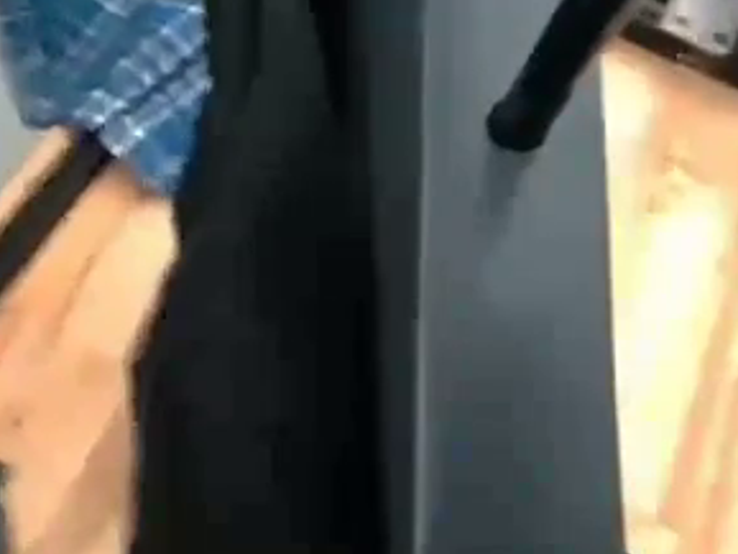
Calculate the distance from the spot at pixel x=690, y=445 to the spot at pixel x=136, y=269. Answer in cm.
33.7cm
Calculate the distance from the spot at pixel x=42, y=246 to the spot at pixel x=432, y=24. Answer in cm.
45.2cm
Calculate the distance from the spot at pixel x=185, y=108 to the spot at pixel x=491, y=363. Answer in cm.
50.1cm
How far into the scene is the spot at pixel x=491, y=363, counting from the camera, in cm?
6.9cm
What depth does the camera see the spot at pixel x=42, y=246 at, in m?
0.486m
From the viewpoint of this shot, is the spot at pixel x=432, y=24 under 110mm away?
Yes
